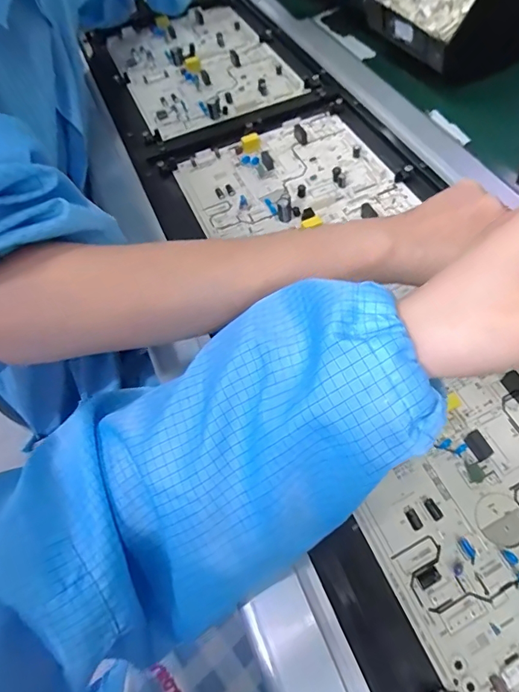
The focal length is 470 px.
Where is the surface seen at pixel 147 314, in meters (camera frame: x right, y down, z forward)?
(-0.061, -0.018, 0.264)

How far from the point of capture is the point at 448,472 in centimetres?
30.8

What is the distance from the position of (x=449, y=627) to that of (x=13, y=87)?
0.464m

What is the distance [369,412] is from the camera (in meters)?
0.187

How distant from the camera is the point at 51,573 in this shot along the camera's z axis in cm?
24.8

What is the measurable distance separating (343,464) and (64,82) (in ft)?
1.402

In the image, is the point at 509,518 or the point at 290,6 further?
the point at 290,6

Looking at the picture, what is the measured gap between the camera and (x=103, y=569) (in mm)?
257

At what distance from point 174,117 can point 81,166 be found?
0.465ft

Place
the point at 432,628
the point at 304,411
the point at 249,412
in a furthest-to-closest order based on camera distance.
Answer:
1. the point at 432,628
2. the point at 249,412
3. the point at 304,411

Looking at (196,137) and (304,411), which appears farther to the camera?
(196,137)

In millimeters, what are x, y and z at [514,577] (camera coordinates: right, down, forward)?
(149, 133, 275)

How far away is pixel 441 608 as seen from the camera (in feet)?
0.900

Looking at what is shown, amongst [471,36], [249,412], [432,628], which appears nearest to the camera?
[249,412]

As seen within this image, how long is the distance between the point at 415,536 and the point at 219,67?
0.587m

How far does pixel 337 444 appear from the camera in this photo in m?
0.200

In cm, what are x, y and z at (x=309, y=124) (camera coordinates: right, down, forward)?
(5.8, -25.5, 50.8)

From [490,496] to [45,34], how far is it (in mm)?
469

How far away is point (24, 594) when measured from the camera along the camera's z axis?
0.240 metres

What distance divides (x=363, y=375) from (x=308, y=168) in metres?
0.350

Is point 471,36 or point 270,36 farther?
point 270,36

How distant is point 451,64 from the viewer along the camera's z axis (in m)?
0.449

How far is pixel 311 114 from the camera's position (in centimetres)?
51.5
